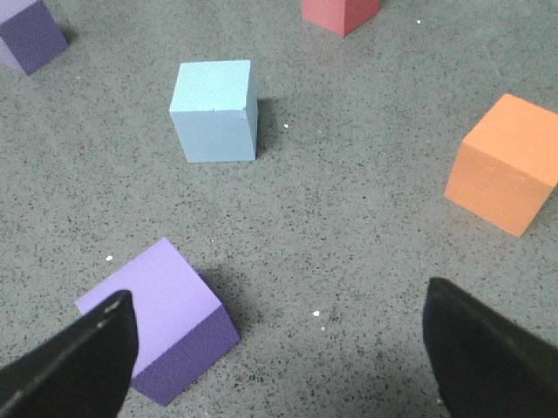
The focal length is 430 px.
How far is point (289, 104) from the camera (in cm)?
41.3
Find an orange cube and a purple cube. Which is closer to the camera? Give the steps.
Orange cube: pixel (503, 165), depth ≈ 27.4 cm
Purple cube: pixel (161, 318), depth ≈ 23.4 cm
Compare the depths: 23.4 < 27.4
Answer: purple cube
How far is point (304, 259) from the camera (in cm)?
31.4
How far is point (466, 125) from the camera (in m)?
0.38
